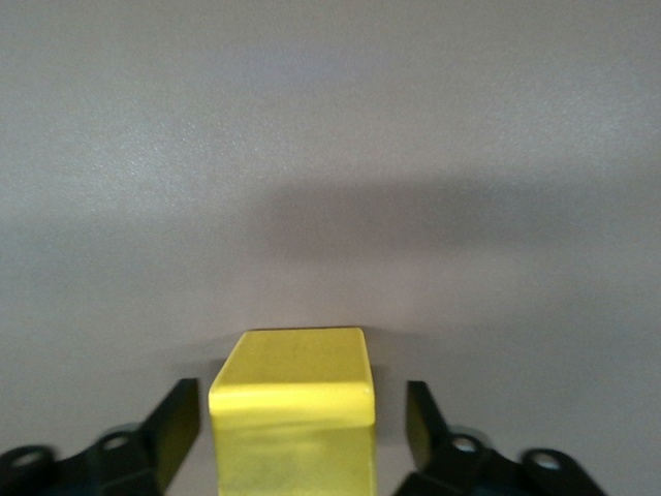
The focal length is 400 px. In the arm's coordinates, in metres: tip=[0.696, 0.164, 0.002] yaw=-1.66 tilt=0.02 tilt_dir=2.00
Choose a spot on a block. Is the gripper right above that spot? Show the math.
Block: pixel (291, 397)
Spot straight below the gripper: (306, 395)
Offset right in the picture ≈ -0.001 m
Offset up in the picture ≈ 0.021 m
Picture right, in the arm's axes = (cos(yaw), sin(yaw)) = (cos(-1.66), sin(-1.66)) = (-0.089, -0.996)
Picture up, in the arm's axes = (-sin(yaw), cos(yaw)) = (0.996, -0.089)
Move = offset right × picture right + offset up × picture up = -0.001 × (-0.089, -0.996) + 0.021 × (0.996, -0.089) = (0.021, -0.001) m
New position = tip + move = (0.696, 0.164) + (0.021, -0.001) = (0.717, 0.163) m
Length of the move = √(0.021² + (-0.001)²) = 0.021 m
Lined up (within 0.02 m)? 0.021 ≥ 0.02, so no
